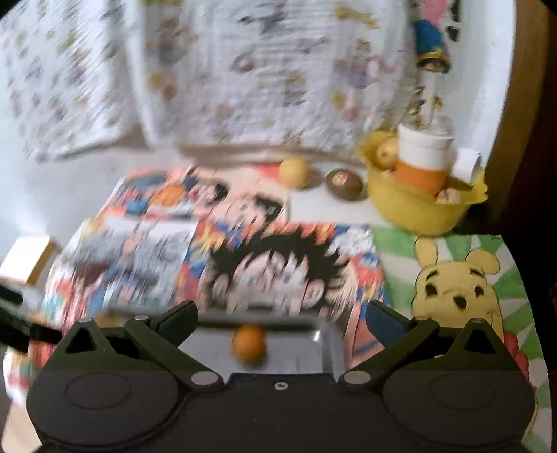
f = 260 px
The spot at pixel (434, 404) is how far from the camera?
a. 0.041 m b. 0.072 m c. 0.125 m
a. 0.041 m
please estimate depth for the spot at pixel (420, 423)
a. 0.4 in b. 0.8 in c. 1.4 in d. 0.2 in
c. 1.4 in
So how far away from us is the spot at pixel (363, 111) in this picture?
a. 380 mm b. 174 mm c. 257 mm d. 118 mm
a. 380 mm
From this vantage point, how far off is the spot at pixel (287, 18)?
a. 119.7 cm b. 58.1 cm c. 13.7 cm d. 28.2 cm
d. 28.2 cm
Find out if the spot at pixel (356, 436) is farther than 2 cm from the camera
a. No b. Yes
b. Yes
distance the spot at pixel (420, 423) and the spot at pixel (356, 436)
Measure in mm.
14 mm.
